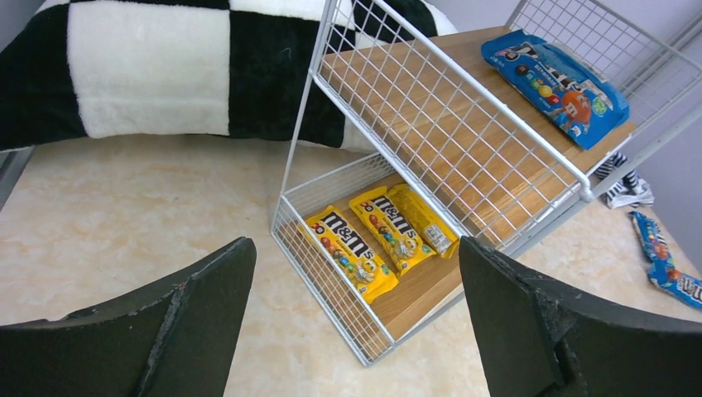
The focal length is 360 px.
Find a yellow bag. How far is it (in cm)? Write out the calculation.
Pixel: (403, 244)
Endpoints: (365, 192), (417, 263)
Size in the image = √((417 - 365)² + (263 - 192)²) = 88 px
Actual size ≈ 12.2 cm
Depth = focal length · actual size / size in the image = 360 · 12.2 / 88 = 49.9 cm
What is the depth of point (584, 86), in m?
0.35
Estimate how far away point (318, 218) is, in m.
0.46
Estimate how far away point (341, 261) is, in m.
0.43
